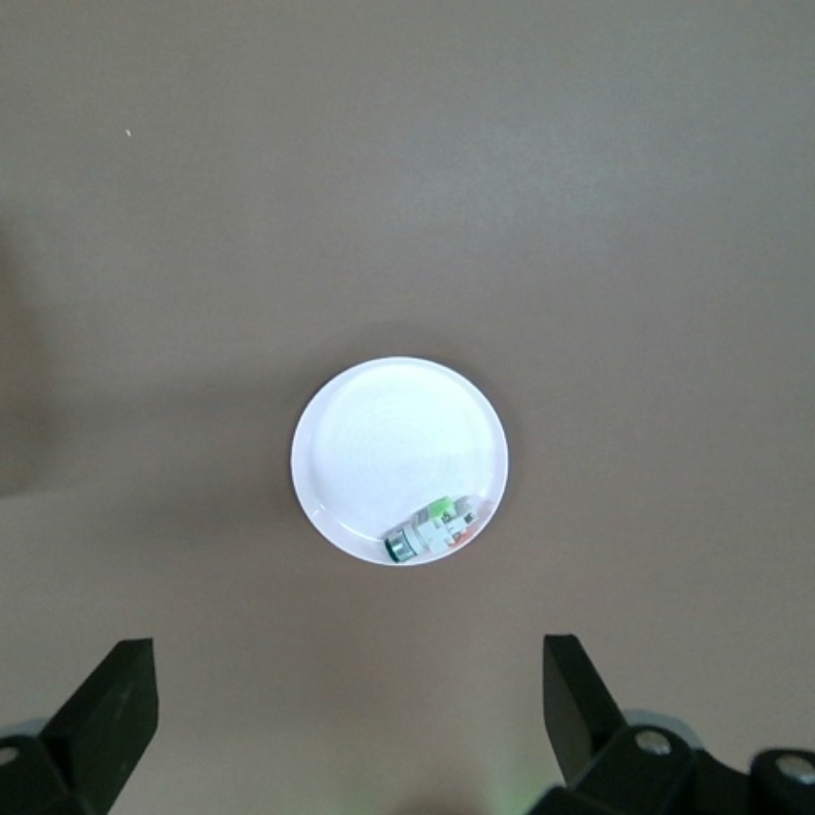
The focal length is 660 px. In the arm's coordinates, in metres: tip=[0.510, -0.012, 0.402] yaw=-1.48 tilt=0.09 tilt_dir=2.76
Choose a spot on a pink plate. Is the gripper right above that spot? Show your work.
Pink plate: at (372, 444)
Going straight down, the gripper lands at: (394, 386)
Error right in the picture ≈ -0.020 m
Error up in the picture ≈ -0.050 m
Picture right, in the arm's axes = (cos(yaw), sin(yaw)) = (cos(-1.48), sin(-1.48)) = (0.091, -0.996)
Picture up, in the arm's axes = (-sin(yaw), cos(yaw)) = (0.996, 0.091)
Move = error right × picture right + error up × picture up = -0.020 × (0.091, -0.996) + (-0.050) × (0.996, 0.091) = (-0.052, 0.015) m
New position = tip + move = (0.510, -0.012) + (-0.052, 0.015) = (0.458, 0.003) m
Distance to move = √((-0.052)² + 0.015²) = 0.054 m
Lined up (within 0.02 m)? 0.054 ≥ 0.02, so no
